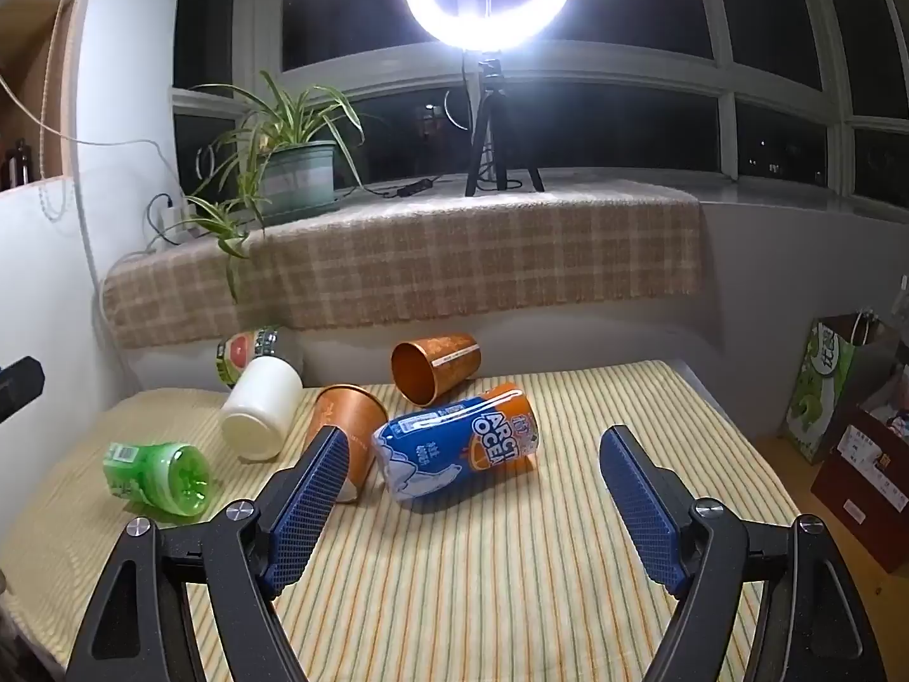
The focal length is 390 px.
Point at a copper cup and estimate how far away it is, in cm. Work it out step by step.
Pixel: (420, 384)
Endpoints: (392, 377), (479, 364)
Apparent span = √((479 - 392)² + (377 - 364)²) = 88 px
True span ≈ 9.8 cm
Distance from the camera = focal length · true span / apparent span = 390 · 9.8 / 88 = 43.4 cm
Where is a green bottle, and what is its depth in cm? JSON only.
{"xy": [170, 475], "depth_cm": 22.8}
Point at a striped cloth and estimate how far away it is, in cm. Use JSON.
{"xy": [505, 598], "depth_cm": 20.1}
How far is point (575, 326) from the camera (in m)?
0.48
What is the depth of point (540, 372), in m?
0.50
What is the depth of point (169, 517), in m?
0.24
